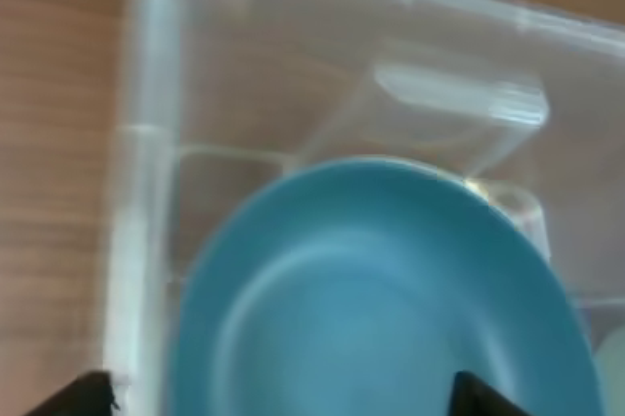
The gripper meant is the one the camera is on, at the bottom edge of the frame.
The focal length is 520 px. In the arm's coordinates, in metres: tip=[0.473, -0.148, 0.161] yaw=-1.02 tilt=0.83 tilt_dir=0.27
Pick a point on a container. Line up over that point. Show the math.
Container: at (309, 57)
Spot straight below the gripper: (193, 394)
Offset right in the picture ≈ 0.032 m
Offset up in the picture ≈ 0.130 m
Picture right, in the arm's axes = (cos(yaw), sin(yaw)) = (cos(-1.02), sin(-1.02)) = (0.523, -0.852)
Picture up, in the arm's axes = (-sin(yaw), cos(yaw)) = (0.852, 0.523)
Move = offset right · picture right + offset up · picture up = 0.032 · (0.523, -0.852) + 0.130 · (0.852, 0.523) = (0.127, 0.041) m
Goal = tip + move = (0.473, -0.148) + (0.127, 0.041) = (0.600, -0.107) m
Length of the move = √(0.127² + 0.041²) = 0.133 m
Lined up before moving (within 0.02 m)? 0.133 ≥ 0.02, so no
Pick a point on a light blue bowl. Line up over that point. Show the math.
Light blue bowl: at (373, 286)
Spot straight below the gripper: (193, 394)
Offset right in the picture ≈ 0.087 m
Offset up in the picture ≈ 0.051 m
Picture right, in the arm's axes = (cos(yaw), sin(yaw)) = (cos(-1.02), sin(-1.02)) = (0.523, -0.852)
Picture up, in the arm's axes = (-sin(yaw), cos(yaw)) = (0.852, 0.523)
Move = offset right · picture right + offset up · picture up = 0.087 · (0.523, -0.852) + 0.051 · (0.852, 0.523) = (0.089, -0.047) m
Goal = tip + move = (0.473, -0.148) + (0.089, -0.047) = (0.562, -0.195) m
Length of the move = √(0.089² + (-0.047)²) = 0.101 m
Lined up before moving (within 0.02 m)? 0.101 ≥ 0.02, so no
